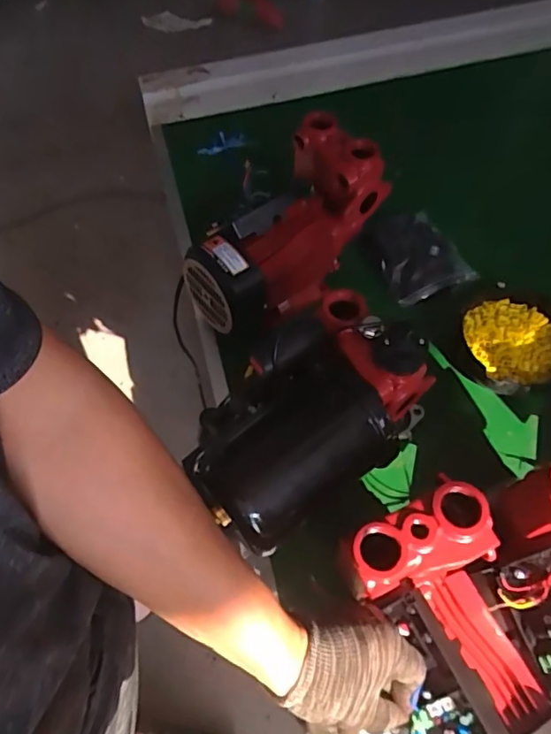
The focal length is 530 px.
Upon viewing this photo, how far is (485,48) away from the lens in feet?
3.274

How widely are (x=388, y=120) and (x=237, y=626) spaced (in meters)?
1.054

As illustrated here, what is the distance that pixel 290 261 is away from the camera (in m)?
0.688

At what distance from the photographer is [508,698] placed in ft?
1.426

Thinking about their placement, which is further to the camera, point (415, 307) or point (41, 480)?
point (415, 307)

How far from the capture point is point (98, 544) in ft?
1.066

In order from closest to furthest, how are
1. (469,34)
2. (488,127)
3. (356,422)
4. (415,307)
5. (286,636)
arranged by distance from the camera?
(286,636) → (356,422) → (415,307) → (469,34) → (488,127)

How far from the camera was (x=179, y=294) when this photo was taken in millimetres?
874

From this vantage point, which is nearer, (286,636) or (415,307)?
(286,636)

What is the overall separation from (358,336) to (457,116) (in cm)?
82.7

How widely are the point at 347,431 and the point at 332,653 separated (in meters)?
0.166

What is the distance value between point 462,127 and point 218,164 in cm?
55.6

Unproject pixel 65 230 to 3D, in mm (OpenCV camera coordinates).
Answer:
(-799, -520, 2005)

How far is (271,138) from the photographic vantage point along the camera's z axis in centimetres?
89.0

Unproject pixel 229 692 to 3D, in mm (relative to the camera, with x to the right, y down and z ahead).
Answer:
(-98, 689, 1124)

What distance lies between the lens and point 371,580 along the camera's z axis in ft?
1.322

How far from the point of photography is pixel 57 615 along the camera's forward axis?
0.317 metres

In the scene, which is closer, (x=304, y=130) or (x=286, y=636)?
(x=286, y=636)

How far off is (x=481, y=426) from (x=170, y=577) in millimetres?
463

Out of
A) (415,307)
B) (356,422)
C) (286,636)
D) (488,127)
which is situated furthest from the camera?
(488,127)

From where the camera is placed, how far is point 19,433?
0.971 ft

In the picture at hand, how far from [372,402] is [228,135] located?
0.638 metres

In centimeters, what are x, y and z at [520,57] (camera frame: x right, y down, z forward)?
(43.8, -55.3, 96.3)
